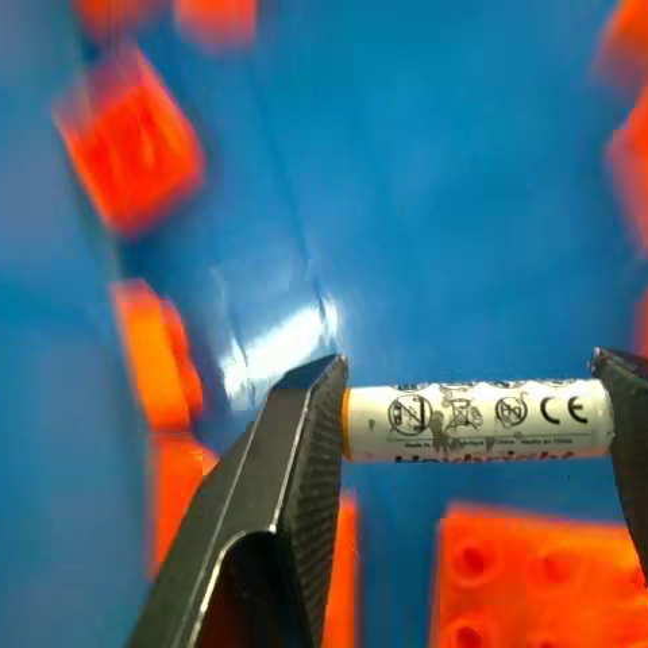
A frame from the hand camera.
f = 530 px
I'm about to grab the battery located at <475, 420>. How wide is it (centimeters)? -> 1.4 cm
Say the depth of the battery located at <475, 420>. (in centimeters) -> 9.4 cm
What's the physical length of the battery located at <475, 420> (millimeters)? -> 47 mm
